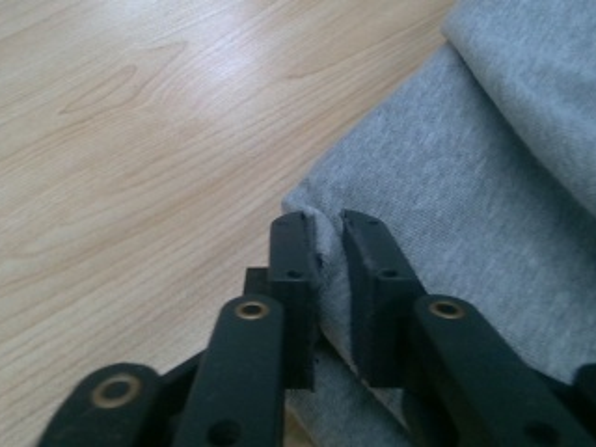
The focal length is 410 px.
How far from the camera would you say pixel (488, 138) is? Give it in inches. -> 5.5 in
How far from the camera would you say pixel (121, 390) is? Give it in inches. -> 2.3 in
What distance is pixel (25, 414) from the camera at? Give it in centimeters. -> 9.9 cm
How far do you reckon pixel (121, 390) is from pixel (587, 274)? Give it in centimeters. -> 10.7 cm
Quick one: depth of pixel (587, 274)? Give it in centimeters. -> 10.2 cm
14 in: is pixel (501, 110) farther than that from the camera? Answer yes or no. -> no
